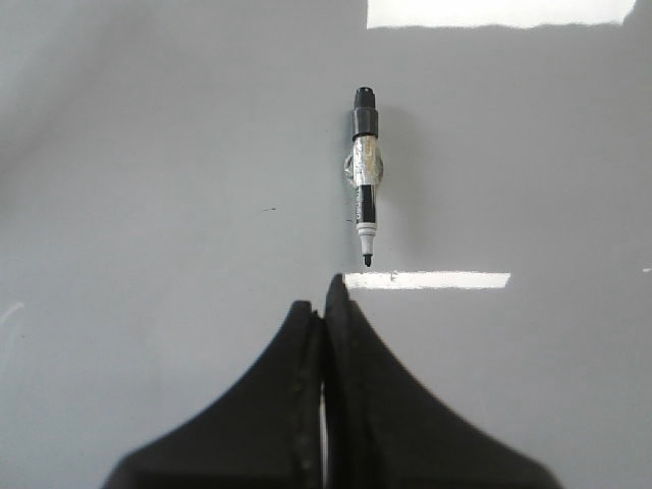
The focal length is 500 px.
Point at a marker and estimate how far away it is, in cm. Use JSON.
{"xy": [363, 168], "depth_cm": 35.9}
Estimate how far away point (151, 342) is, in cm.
35.8
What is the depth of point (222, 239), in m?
0.37
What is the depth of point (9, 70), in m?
0.40
